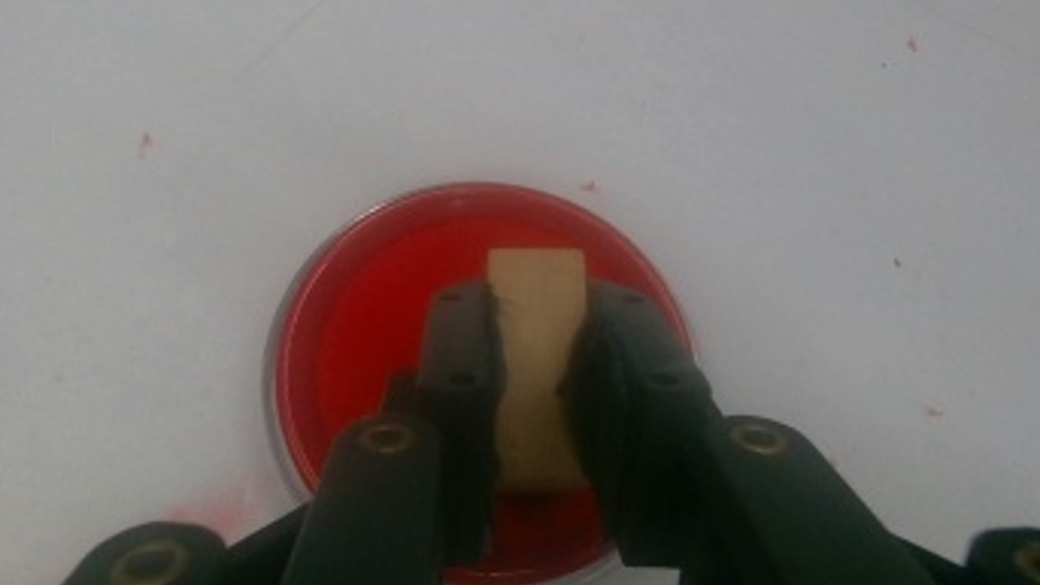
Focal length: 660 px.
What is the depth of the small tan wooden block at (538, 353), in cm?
9.8
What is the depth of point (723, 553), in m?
0.067
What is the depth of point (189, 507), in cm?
11.9
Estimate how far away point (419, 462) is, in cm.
6.9
